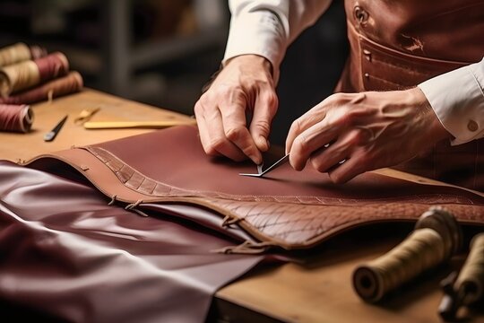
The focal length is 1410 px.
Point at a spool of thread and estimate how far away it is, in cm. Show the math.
Location: (410, 256)
Endpoints: (358, 294), (456, 222)
Size in pixels = √((456 − 358)² + (294 − 222)²) = 122 px
True size ≈ 13.3 cm
Depth = focal length × true size ÷ size in pixels = 1410 × 13.3 ÷ 122 = 153.7 cm
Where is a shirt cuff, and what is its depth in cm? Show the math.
Location: (257, 39)
Endpoints: (230, 28), (284, 49)
Size in pixels = √((284 − 230)² + (49 − 28)²) = 58 px
True size ≈ 8.7 cm
Depth = focal length × true size ÷ size in pixels = 1410 × 8.7 ÷ 58 = 211.5 cm
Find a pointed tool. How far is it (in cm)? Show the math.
Location: (268, 169)
Endpoints: (240, 175), (288, 159)
Size in pixels = √((288 − 240)² + (175 − 159)²) = 51 px
True size ≈ 6.5 cm
Depth = focal length × true size ÷ size in pixels = 1410 × 6.5 ÷ 51 = 179.7 cm
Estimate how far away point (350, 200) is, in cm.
174.6
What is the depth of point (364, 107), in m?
1.776
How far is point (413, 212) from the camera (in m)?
1.673
